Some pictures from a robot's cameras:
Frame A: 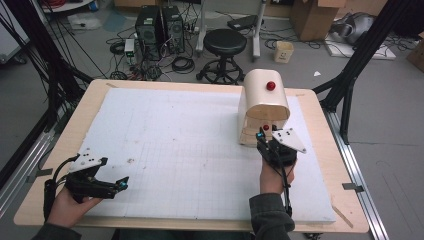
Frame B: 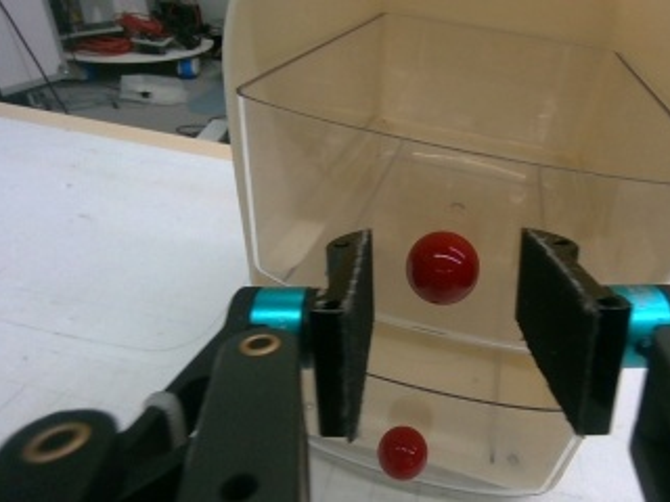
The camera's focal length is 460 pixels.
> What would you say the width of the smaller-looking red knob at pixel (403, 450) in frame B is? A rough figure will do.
That'd be about 16 mm.
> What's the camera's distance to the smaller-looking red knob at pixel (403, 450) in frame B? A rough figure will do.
Close to 151 mm.
